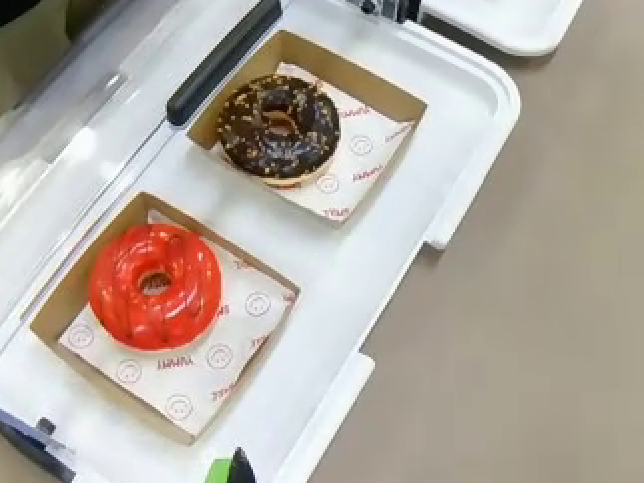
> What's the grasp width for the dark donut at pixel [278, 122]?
3.6 inches
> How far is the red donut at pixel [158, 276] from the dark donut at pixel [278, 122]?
5.9 inches
